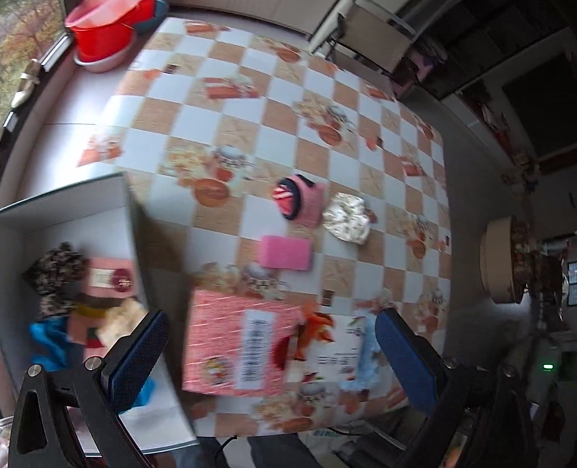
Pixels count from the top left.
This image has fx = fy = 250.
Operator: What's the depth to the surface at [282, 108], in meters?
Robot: 0.395 meters
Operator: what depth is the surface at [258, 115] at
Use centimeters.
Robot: 37.3 centimeters
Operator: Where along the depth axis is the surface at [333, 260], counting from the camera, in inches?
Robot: 15.0 inches
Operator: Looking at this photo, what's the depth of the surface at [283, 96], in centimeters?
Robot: 40.0 centimeters
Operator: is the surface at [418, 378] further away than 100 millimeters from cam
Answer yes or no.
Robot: no
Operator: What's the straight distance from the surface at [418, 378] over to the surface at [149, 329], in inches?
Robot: 4.2 inches
